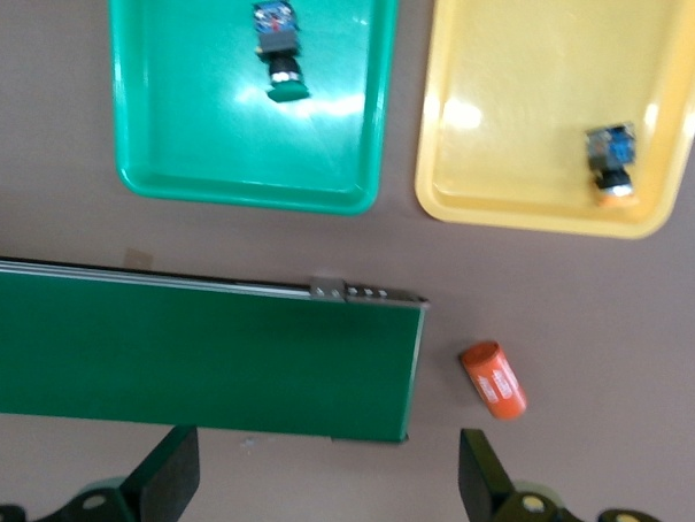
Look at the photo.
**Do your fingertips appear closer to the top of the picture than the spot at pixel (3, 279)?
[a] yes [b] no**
b

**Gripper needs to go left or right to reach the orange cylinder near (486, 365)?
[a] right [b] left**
a

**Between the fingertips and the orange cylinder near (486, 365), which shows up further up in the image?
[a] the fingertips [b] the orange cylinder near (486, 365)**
b

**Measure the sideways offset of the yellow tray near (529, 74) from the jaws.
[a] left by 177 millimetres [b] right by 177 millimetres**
b

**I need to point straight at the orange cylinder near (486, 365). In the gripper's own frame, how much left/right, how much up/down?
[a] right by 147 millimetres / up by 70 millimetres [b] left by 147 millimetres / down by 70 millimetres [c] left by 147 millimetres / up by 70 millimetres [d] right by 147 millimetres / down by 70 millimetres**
d

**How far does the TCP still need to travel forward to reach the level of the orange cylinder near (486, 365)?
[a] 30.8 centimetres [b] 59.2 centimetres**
a

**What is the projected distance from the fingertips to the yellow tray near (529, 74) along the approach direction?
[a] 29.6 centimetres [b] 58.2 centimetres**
a

